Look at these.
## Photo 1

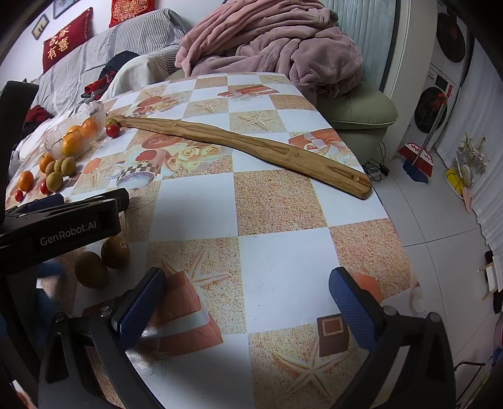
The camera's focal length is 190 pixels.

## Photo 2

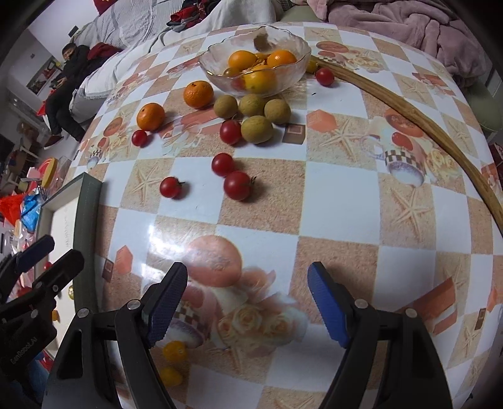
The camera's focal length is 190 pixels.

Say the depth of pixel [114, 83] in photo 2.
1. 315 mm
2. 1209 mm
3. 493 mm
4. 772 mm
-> 4. 772 mm
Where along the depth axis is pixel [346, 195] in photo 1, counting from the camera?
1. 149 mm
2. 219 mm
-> 1. 149 mm
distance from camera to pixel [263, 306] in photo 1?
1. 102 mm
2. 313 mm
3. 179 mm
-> 1. 102 mm
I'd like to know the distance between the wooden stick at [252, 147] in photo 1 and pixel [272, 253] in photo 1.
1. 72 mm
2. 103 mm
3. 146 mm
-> 2. 103 mm
